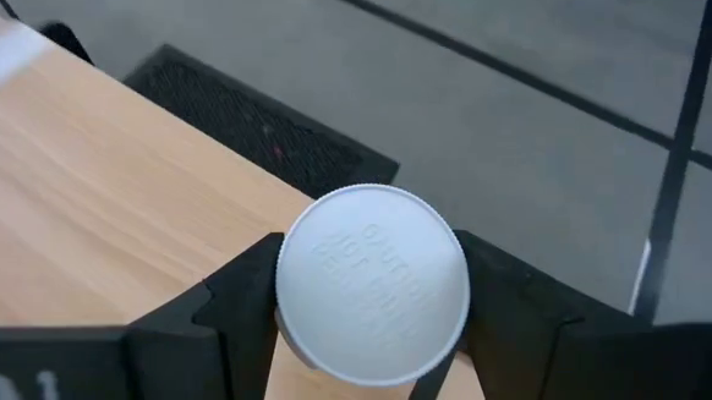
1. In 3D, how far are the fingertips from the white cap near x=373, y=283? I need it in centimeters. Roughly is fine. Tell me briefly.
The straight-line distance between the gripper tips and the white cap near x=373, y=283 is 3 cm.
